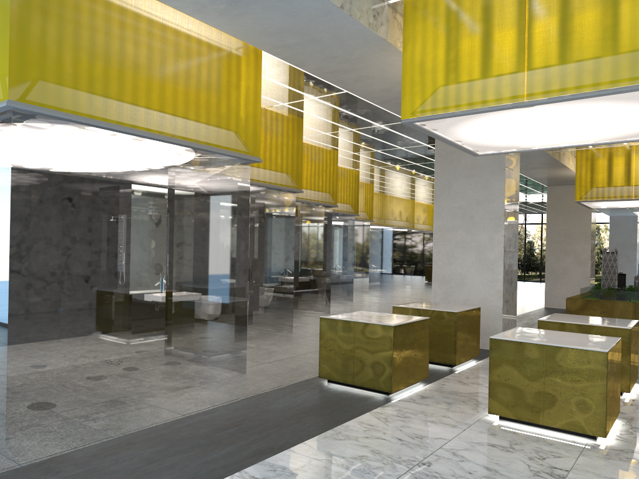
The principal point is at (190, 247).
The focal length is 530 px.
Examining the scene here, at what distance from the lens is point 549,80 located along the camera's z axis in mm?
6362

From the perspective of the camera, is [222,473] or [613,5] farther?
[613,5]

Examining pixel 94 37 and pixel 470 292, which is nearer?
pixel 94 37

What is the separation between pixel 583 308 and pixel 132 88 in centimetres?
1827

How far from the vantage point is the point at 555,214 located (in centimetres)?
2341

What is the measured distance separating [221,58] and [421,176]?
1930 centimetres

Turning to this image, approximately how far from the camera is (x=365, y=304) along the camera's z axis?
23.1 m

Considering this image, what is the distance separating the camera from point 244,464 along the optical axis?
5613 mm

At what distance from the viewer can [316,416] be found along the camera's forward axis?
23.9ft

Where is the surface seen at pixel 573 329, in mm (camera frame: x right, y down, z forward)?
(6550, 1391, 9099)

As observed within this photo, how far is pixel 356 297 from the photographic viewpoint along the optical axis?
26.4m

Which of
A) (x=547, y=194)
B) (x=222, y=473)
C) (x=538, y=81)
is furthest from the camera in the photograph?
(x=547, y=194)

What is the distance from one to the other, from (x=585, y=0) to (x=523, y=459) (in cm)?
529

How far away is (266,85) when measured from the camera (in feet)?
38.7

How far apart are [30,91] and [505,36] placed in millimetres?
5932

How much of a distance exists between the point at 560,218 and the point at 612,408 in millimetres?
19916

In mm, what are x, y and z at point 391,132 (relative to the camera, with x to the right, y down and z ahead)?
(6102, -3480, 16096)

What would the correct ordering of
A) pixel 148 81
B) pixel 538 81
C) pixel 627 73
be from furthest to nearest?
pixel 148 81 > pixel 538 81 > pixel 627 73

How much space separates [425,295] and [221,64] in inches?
922

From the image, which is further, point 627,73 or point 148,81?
point 148,81

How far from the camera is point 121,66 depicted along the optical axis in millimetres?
7346

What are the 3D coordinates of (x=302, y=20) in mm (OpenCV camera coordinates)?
(1516, -3049, 7139)

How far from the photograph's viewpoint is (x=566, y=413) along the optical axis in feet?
22.0
